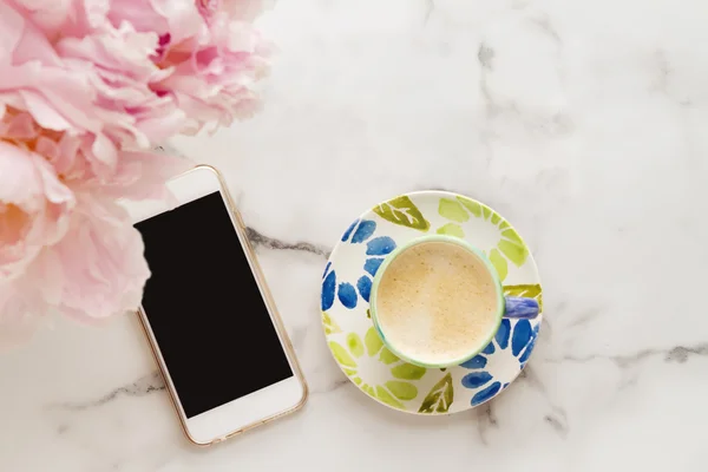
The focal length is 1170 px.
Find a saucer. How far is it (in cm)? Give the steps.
Pixel: (361, 328)
Edge pixels: (415, 194), (434, 413)
Size in the image = √((434 - 415)² + (413 - 194)²) = 220 px
True size ≈ 11.9 cm
Depth = focal length · true size / size in the image = 1170 · 11.9 / 220 = 63.3 cm
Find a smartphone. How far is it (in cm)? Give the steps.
Pixel: (214, 314)
Edge pixels: (176, 179), (244, 430)
Size in the image = √((244 - 176)² + (430 - 179)²) = 260 px
True size ≈ 14.2 cm
Depth = focal length · true size / size in the image = 1170 · 14.2 / 260 = 63.9 cm
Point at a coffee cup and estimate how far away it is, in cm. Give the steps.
Pixel: (440, 301)
Edge pixels: (369, 299), (538, 307)
Size in the image = √((538 - 369)² + (307 - 299)²) = 169 px
True size ≈ 9.0 cm
Depth = focal length · true size / size in the image = 1170 · 9.0 / 169 = 62.3 cm
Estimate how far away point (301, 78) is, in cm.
64.2
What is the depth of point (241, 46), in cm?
44.2
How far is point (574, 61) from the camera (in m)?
0.643
